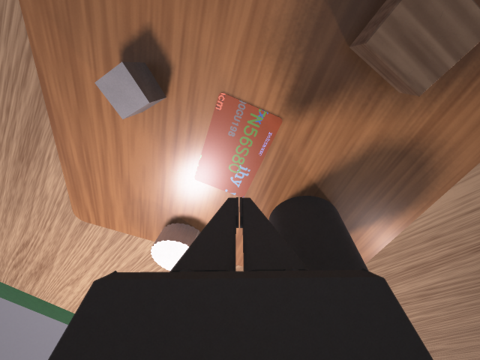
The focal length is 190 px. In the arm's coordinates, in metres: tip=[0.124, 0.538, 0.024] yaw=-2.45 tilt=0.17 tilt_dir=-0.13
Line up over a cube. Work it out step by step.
Cube: at (130, 88)
Where the gripper would land: (246, 160)
Gap right in the image ≈ -0.075 m
Gap up in the image ≈ 0.061 m
Image right, in the arm's axes = (cos(yaw), sin(yaw)) = (cos(-2.45), sin(-2.45)) = (-0.770, -0.638)
Image up, in the arm's axes = (-sin(yaw), cos(yaw)) = (0.638, -0.770)
Move = gap right * image right + gap up * image up = -0.075 * (-0.770, -0.638) + 0.061 * (0.638, -0.770) = (0.097, 0.001) m
New position = tip + move = (0.124, 0.538) + (0.097, 0.001) = (0.221, 0.539) m
Distance to move = sqrt(0.097^2 + 0.001^2) = 0.097 m
Lined up before moving (within 0.02 m)? 0.097 >= 0.02, so no
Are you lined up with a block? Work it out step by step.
Block: at (418, 40)
Where the gripper would land: (246, 160)
Gap right in the image ≈ 0.092 m
Gap up in the image ≈ 0.085 m
Image right, in the arm's axes = (cos(yaw), sin(yaw)) = (cos(-2.45), sin(-2.45)) = (-0.770, -0.638)
Image up, in the arm's axes = (-sin(yaw), cos(yaw)) = (0.638, -0.770)
Move = gap right * image right + gap up * image up = 0.092 * (-0.770, -0.638) + 0.085 * (0.638, -0.770) = (-0.017, -0.124) m
New position = tip + move = (0.124, 0.538) + (-0.017, -0.124) = (0.107, 0.414) m
Distance to move = sqrt((-0.017)^2 + (-0.124)^2) = 0.125 m
Lined up (within 0.02 m)? 0.125 >= 0.02, so no
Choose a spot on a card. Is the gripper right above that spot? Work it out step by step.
Card: at (235, 145)
Where the gripper would land: (246, 160)
Gap right in the image ≈ -0.010 m
Gap up in the image ≈ 0.015 m
Image right, in the arm's axes = (cos(yaw), sin(yaw)) = (cos(-2.45), sin(-2.45)) = (-0.770, -0.638)
Image up, in the arm's axes = (-sin(yaw), cos(yaw)) = (0.638, -0.770)
Move = gap right * image right + gap up * image up = -0.010 * (-0.770, -0.638) + 0.015 * (0.638, -0.770) = (0.017, -0.005) m
New position = tip + move = (0.124, 0.538) + (0.017, -0.005) = (0.141, 0.533) m
Distance to move = sqrt(0.017^2 + (-0.005)^2) = 0.018 m
Lined up (within 0.02 m)? 0.018 < 0.02, so yes
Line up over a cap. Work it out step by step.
Cap: at (172, 244)
Where the gripper would land: (246, 160)
Gap right in the image ≈ -0.077 m
Gap up in the image ≈ -0.092 m
Image right, in the arm's axes = (cos(yaw), sin(yaw)) = (cos(-2.45), sin(-2.45)) = (-0.770, -0.638)
Image up, in the arm's axes = (-sin(yaw), cos(yaw)) = (0.638, -0.770)
Move = gap right * image right + gap up * image up = -0.077 * (-0.770, -0.638) + (-0.092) * (0.638, -0.770) = (0.001, 0.120) m
New position = tip + move = (0.124, 0.538) + (0.001, 0.120) = (0.125, 0.658) m
Distance to move = sqrt(0.001^2 + 0.120^2) = 0.120 m
Lined up before moving (within 0.02 m)? 0.120 >= 0.02, so no
